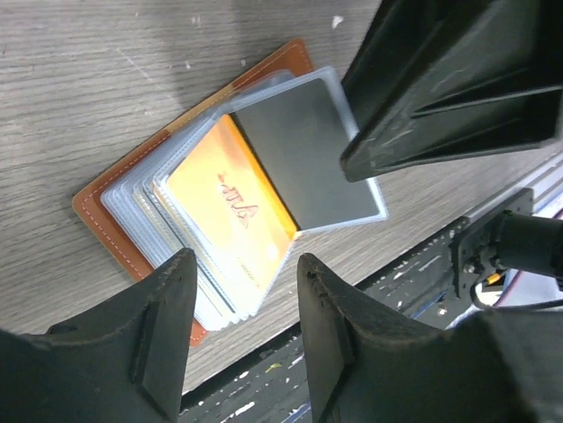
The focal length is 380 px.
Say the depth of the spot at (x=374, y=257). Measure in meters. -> 0.32 meters
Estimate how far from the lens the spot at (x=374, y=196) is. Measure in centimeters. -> 19 centimeters
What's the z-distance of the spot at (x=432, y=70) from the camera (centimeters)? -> 14 centimeters
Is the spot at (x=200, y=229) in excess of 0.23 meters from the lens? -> no
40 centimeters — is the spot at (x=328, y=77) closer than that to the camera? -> yes
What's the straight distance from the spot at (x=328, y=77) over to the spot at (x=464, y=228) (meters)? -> 0.32 meters
